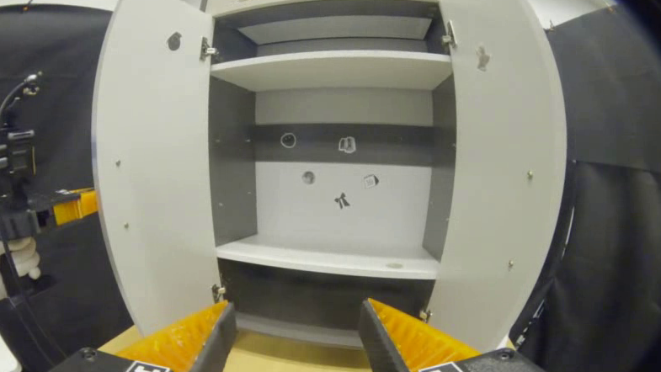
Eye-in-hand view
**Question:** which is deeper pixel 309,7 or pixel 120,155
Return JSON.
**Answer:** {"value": "pixel 309,7"}

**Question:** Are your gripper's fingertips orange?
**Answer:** Yes, they are orange.

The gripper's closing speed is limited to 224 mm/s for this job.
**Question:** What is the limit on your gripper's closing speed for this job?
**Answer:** My gripper's closing speed is limited to 224 mm/s.

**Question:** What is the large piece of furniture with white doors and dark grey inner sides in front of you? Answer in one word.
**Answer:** Cabinet

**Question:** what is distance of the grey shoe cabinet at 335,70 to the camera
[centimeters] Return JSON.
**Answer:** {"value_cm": 50.7}

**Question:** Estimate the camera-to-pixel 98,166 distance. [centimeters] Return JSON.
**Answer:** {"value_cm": 22.7}

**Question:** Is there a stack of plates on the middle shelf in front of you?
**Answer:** No, there are no plates on the middle shelf.

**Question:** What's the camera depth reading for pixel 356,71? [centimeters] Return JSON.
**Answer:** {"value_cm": 50.9}

